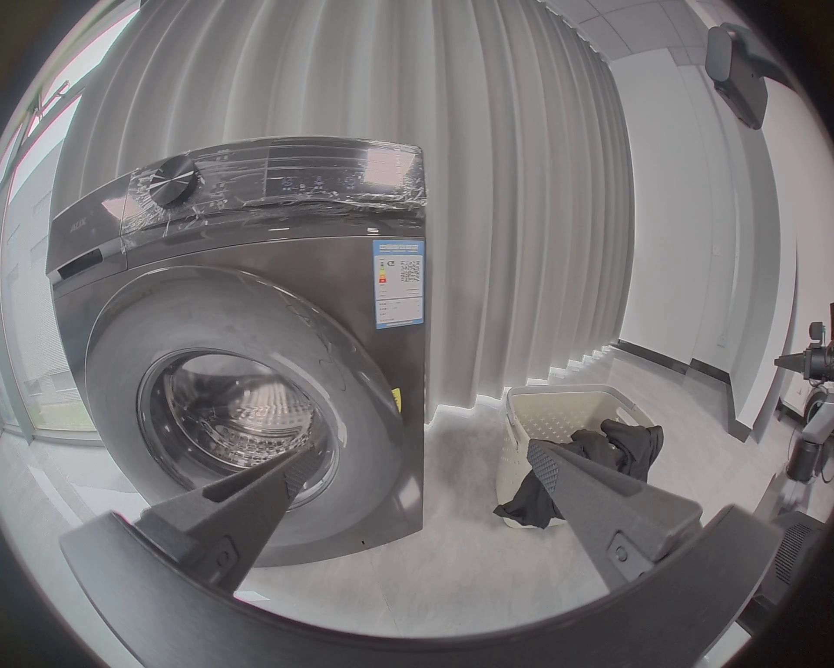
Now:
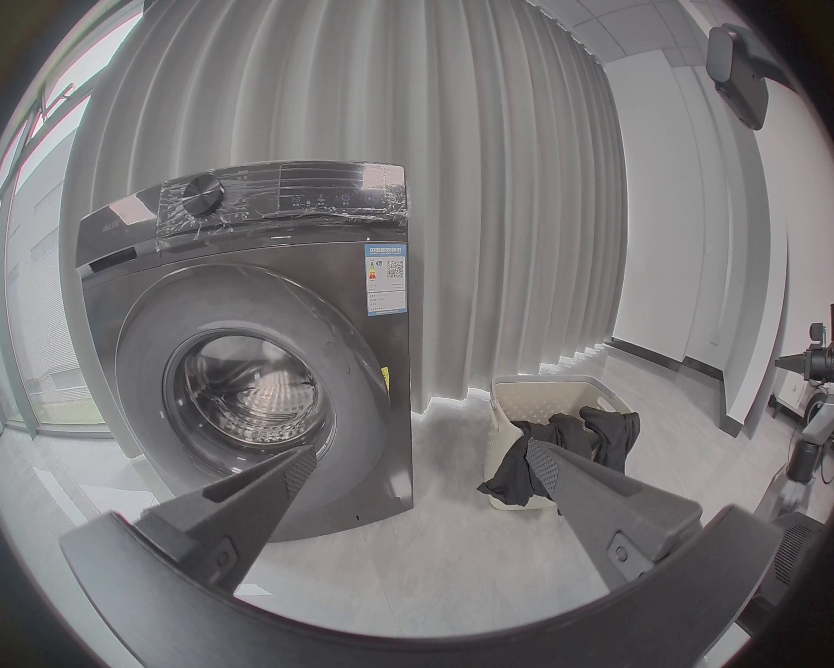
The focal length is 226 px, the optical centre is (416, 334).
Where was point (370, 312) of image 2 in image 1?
[379, 324]
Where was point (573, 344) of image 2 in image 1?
[582, 347]
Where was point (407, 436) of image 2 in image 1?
[419, 460]
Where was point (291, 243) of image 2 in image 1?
[282, 237]
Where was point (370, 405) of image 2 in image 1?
[380, 436]
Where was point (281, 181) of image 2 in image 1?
[269, 161]
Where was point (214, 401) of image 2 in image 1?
[200, 424]
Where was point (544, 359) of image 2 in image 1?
[554, 363]
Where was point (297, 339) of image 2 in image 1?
[287, 356]
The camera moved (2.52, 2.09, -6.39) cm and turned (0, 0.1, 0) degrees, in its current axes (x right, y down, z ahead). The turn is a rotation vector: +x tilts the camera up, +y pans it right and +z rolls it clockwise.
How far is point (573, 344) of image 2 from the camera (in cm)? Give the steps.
Match in image 1: (582, 347)
Lens distortion: too large to triangulate
Depth by eye ≈ 145.8 cm
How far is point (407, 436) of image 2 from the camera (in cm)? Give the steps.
Match in image 1: (419, 460)
Lens distortion: too large to triangulate
Depth by eye ≈ 46.3 cm
